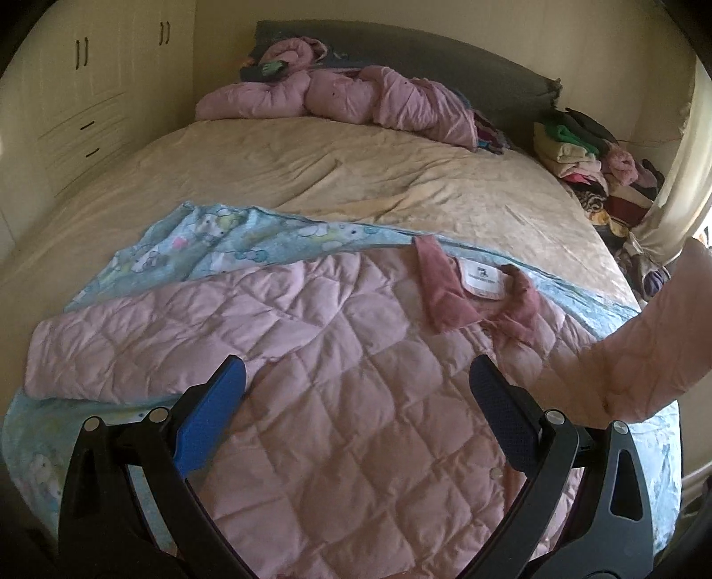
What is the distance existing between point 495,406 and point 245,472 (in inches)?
8.38

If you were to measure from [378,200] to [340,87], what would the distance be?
0.797 m

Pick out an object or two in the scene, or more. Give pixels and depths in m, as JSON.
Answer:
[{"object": "white neck label", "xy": [483, 279], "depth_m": 0.403}, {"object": "pink quilted jacket", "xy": [338, 378], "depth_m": 0.271}, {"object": "light-blue cartoon-print sheet", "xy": [214, 240], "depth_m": 0.438}]

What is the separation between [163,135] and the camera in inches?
63.89

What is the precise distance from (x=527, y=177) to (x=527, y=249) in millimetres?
698

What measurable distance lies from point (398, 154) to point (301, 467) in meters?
0.897

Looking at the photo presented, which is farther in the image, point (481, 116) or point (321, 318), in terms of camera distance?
point (481, 116)

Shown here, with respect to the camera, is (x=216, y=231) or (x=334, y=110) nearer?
(x=216, y=231)

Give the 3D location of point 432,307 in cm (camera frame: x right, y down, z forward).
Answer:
(10.0, 3.1, 34.6)

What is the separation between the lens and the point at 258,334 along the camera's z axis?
27.5cm

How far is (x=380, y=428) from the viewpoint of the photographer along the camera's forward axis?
239 mm

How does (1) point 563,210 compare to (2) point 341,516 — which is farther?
(1) point 563,210

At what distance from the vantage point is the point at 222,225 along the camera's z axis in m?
0.467

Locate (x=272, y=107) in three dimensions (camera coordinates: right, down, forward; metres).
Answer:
(-0.374, -0.792, 1.009)

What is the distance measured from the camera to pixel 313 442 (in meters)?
0.220

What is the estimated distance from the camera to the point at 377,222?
0.533 metres

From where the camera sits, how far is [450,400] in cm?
26.9

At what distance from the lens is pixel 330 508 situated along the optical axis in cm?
17.5
